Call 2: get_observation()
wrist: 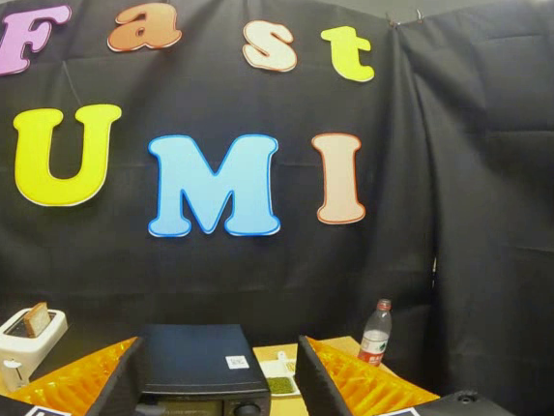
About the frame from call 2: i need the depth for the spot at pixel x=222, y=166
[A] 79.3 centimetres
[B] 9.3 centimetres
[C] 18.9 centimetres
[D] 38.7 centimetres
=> A
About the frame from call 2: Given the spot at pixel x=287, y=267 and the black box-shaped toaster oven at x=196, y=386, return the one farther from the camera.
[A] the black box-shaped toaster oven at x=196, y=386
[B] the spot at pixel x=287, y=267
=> B
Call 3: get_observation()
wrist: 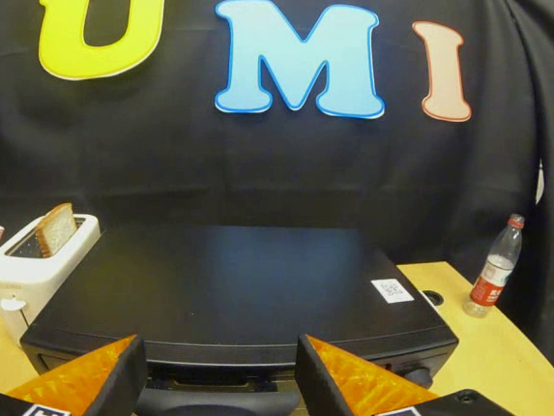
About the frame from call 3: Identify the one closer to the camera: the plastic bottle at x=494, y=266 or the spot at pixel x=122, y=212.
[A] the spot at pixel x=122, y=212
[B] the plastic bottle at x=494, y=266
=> B
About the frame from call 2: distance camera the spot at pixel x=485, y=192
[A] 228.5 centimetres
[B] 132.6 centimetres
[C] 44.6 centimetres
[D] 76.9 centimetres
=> D
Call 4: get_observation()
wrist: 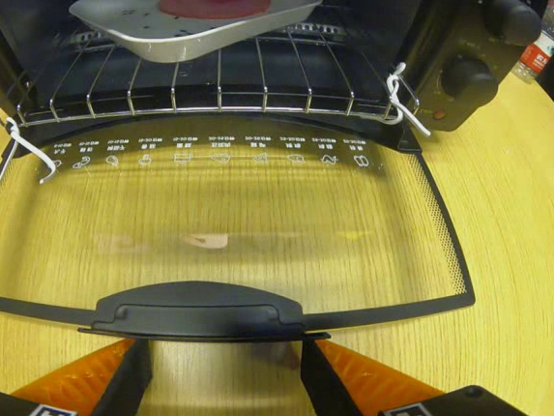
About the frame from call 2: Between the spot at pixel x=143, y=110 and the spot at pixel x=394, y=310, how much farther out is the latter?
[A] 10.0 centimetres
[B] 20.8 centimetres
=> B
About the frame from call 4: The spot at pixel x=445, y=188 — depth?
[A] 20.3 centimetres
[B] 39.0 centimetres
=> A
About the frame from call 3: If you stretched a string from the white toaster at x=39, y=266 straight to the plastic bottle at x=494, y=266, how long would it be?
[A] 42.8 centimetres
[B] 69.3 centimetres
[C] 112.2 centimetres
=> B
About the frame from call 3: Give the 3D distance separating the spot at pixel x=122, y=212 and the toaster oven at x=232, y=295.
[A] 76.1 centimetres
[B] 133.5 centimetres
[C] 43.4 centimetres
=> C
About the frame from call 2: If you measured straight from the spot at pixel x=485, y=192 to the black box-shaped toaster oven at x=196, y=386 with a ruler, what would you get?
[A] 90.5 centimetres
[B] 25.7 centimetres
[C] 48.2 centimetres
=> A
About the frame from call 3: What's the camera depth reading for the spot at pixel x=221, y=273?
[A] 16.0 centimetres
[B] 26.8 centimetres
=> B
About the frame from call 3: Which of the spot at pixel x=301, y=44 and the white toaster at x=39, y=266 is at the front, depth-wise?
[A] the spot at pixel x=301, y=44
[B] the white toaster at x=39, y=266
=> B
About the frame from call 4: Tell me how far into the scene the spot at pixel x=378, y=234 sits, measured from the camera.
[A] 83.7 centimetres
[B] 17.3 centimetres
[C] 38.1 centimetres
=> B
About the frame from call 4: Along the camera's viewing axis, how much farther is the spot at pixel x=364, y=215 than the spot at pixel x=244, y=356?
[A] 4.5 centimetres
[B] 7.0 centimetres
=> A
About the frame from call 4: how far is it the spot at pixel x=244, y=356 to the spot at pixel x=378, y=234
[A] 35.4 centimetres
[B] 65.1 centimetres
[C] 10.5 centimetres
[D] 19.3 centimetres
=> C
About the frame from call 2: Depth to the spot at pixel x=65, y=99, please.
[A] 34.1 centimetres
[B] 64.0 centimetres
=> B
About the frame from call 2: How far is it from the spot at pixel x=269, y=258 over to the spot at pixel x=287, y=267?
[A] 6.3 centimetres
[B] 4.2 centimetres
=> A
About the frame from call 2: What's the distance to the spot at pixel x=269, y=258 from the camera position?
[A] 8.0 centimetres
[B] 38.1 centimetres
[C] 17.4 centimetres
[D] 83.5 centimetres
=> D
